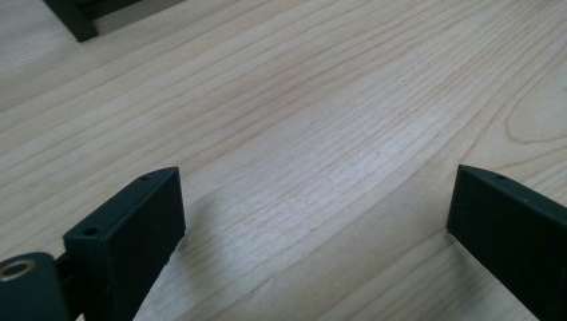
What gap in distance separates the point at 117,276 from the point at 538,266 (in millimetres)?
94

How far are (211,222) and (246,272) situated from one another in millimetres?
26

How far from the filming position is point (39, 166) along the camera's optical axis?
0.138 metres

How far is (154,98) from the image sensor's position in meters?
0.154

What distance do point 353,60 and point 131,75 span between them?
0.124m

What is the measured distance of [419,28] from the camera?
170 mm

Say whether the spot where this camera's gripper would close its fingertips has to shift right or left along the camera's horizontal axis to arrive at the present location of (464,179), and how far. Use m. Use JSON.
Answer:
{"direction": "right", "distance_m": 0.045}

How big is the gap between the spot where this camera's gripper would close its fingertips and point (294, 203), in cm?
1.9

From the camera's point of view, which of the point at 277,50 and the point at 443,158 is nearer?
the point at 443,158

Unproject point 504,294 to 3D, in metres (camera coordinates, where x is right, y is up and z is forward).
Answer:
(0.084, -0.051, 0.110)

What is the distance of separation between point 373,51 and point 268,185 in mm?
98

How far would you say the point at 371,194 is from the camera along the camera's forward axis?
128mm

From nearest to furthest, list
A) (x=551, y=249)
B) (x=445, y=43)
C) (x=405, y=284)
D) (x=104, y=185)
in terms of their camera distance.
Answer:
(x=551, y=249), (x=405, y=284), (x=104, y=185), (x=445, y=43)

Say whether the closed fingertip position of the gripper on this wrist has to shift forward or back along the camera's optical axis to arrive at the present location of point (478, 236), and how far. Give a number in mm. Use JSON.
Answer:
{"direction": "back", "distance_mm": 30}

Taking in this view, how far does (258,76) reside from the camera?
0.518 feet

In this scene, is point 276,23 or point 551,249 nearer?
point 551,249

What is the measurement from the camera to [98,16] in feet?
0.599

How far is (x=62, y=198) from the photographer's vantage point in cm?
13.1

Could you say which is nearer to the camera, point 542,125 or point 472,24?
point 542,125

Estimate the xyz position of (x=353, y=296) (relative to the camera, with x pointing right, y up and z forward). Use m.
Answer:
(0.027, -0.052, 0.111)

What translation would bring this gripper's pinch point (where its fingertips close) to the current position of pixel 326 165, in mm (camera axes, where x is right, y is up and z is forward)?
(10, 5, 21)

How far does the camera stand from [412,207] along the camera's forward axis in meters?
0.125

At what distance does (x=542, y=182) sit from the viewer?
12.8 cm

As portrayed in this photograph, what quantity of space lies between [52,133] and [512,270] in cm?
19.5

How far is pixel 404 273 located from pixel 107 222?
105mm

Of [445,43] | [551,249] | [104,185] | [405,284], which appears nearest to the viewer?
[551,249]

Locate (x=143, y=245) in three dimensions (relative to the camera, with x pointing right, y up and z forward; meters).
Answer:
(-0.035, -0.021, 0.071)
